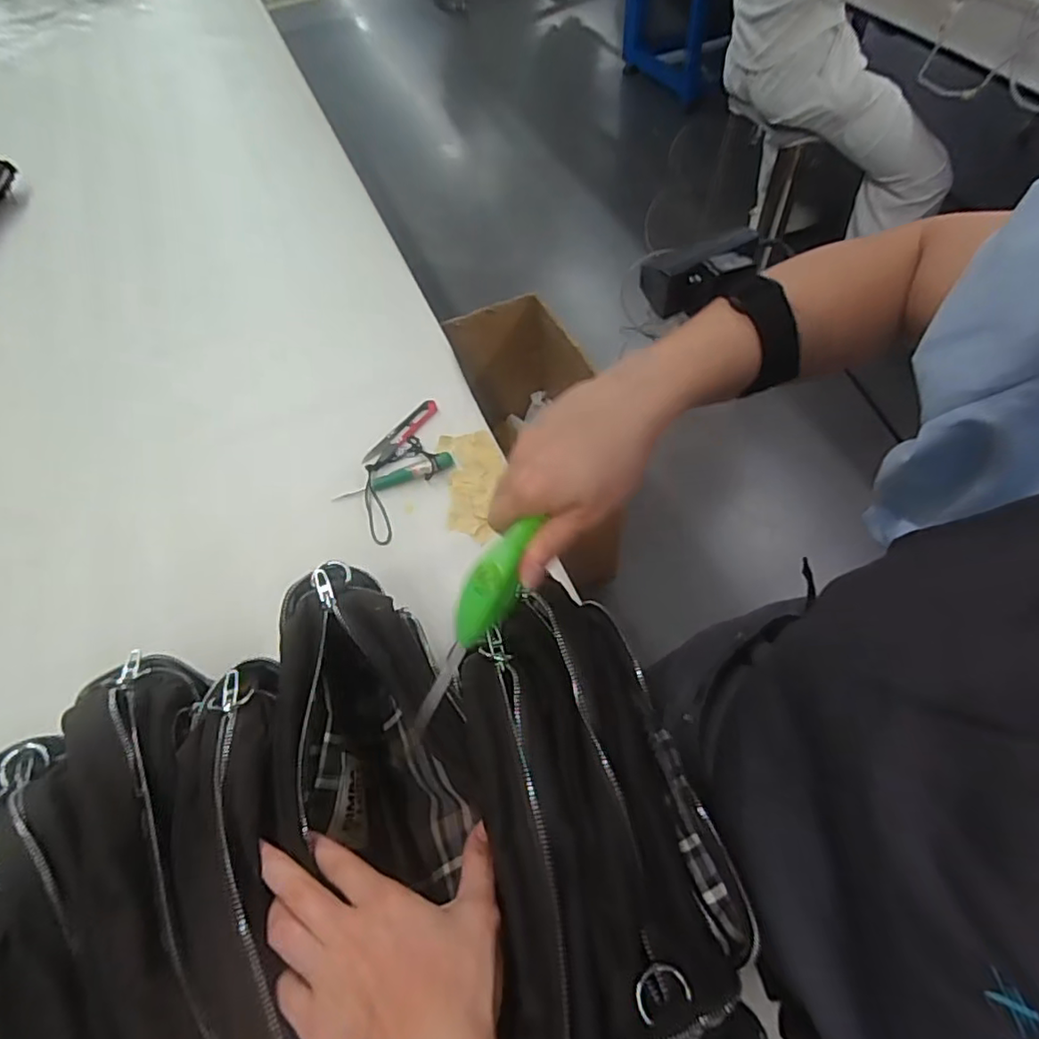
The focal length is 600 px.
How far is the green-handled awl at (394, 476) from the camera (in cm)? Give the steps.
Opposite edges: (336, 496), (455, 464)
Real span ≈ 12.8 cm
Span in the image = √((455 − 336)² + (496 − 464)²) = 123 px
Distance from the camera = focal length × real span / span in the image = 600 × 12.8 / 123 = 62.4 cm
